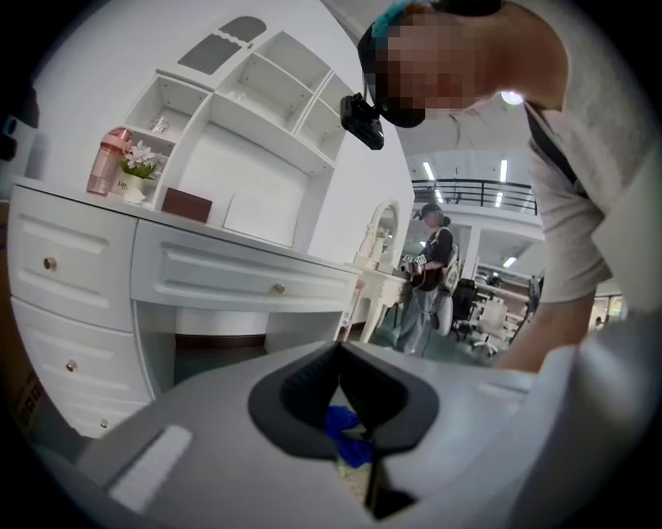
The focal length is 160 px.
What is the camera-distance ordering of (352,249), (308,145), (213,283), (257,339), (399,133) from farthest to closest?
(399,133) > (352,249) > (257,339) > (308,145) > (213,283)

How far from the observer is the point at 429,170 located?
4608 millimetres

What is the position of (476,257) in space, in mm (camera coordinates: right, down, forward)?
(3004, -133, 2628)

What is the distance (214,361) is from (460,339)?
11.565ft

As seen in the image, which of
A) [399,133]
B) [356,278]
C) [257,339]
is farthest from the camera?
[399,133]

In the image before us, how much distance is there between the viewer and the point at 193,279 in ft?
0.761

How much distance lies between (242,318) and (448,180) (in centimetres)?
534.7

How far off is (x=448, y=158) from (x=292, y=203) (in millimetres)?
6058

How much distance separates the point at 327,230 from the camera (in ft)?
3.769

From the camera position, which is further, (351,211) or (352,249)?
(352,249)

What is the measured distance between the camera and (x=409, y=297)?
141.2 cm

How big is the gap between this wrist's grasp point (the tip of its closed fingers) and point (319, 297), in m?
0.355

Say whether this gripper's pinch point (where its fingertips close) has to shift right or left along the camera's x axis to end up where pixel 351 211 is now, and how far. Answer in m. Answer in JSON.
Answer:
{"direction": "right", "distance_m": 0.130}

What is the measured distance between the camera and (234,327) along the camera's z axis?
2.753 ft

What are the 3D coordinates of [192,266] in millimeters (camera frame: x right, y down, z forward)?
(-261, 4, 227)

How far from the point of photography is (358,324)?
182.5 centimetres

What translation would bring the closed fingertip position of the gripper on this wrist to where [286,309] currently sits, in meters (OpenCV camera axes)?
(-0.136, 0.066, 0.278)

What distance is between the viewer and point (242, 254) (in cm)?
28.9

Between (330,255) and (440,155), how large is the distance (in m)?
5.936

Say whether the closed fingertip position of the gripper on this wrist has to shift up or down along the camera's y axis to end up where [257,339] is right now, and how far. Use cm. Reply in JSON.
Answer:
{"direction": "down", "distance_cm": 47.2}

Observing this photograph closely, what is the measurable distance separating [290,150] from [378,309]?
3.860 ft

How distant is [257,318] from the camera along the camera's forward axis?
3.078 ft

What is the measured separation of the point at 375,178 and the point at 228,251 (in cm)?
153.8

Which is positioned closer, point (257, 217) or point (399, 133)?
point (257, 217)

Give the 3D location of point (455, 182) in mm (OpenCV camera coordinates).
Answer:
(3358, -2281, 3382)

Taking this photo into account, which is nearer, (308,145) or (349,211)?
(308,145)

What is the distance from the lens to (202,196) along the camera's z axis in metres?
0.588
